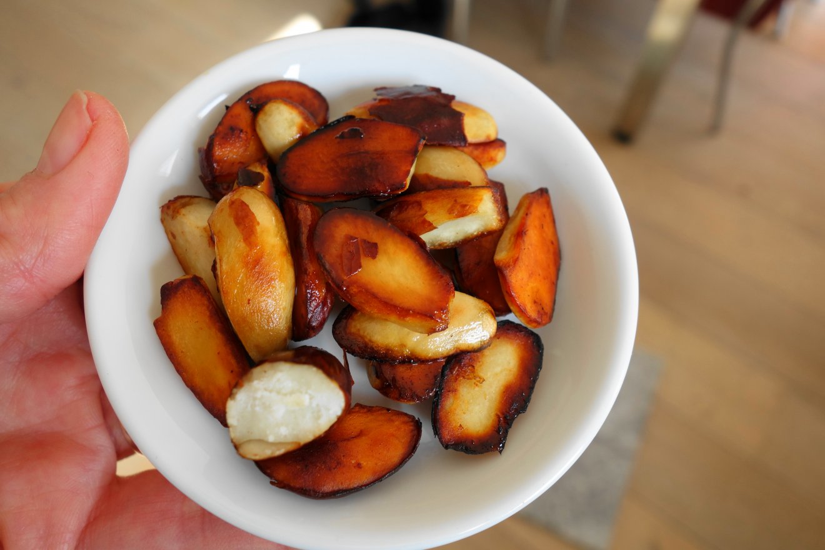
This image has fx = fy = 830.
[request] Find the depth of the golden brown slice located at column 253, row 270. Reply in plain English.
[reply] The camera depth at the golden brown slice located at column 253, row 270 is 155 mm.
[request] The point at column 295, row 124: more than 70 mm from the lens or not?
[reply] yes
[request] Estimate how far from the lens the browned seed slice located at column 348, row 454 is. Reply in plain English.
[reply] The browned seed slice located at column 348, row 454 lies at roughly 155 mm from the camera.
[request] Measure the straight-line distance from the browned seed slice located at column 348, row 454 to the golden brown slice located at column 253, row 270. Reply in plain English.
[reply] Measured in 3D, the distance from the browned seed slice located at column 348, row 454 to the golden brown slice located at column 253, row 270 is 39 mm.
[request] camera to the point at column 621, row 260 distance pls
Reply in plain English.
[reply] The range from the camera to the point at column 621, row 260 is 168 mm.
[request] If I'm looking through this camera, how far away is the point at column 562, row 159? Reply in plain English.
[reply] The depth of the point at column 562, row 159 is 180 mm.
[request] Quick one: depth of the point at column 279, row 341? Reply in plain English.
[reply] The point at column 279, row 341 has a depth from the camera of 158 mm.
